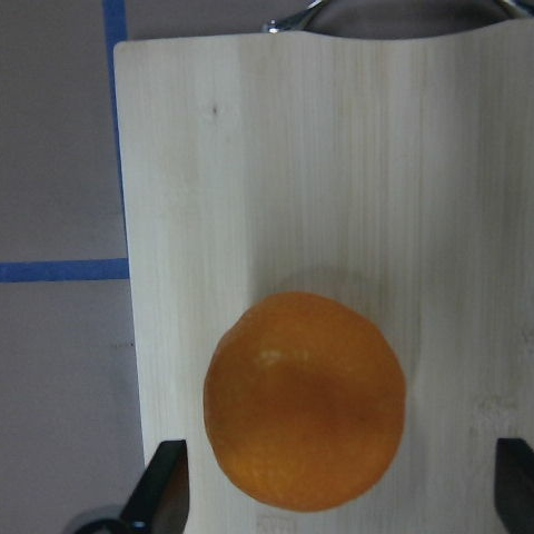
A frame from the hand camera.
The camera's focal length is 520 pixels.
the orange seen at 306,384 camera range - 16.2 centimetres
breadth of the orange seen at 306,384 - 6.8 centimetres
